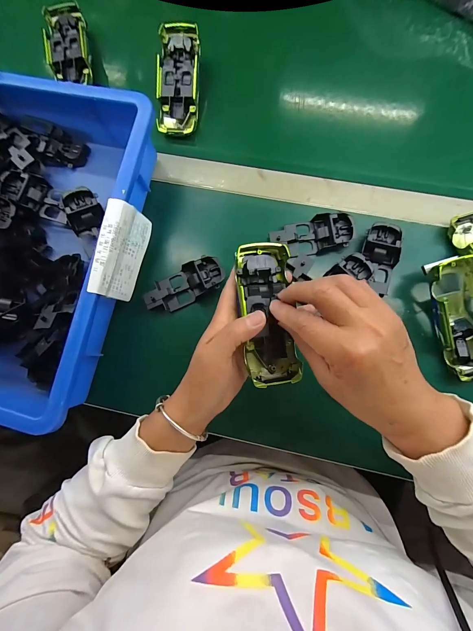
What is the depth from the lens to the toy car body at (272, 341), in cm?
26.9
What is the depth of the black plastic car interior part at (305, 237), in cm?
35.1
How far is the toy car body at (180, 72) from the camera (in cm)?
38.2
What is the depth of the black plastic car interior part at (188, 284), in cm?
34.6
